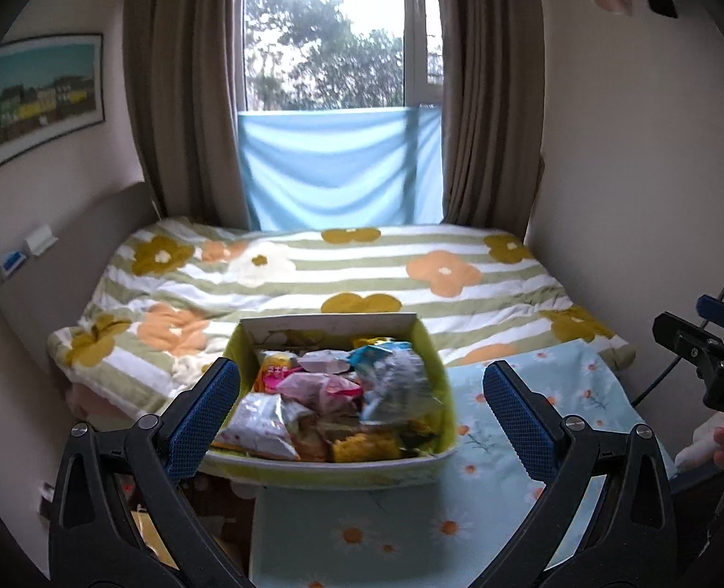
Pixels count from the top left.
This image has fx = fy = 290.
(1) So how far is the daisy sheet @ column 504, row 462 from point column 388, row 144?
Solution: ~144.1 centimeters.
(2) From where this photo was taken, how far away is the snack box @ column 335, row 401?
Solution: ~36.1 centimeters.
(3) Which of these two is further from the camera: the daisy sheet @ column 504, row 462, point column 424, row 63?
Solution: Point column 424, row 63.
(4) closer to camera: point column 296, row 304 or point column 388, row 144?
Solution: Point column 296, row 304.
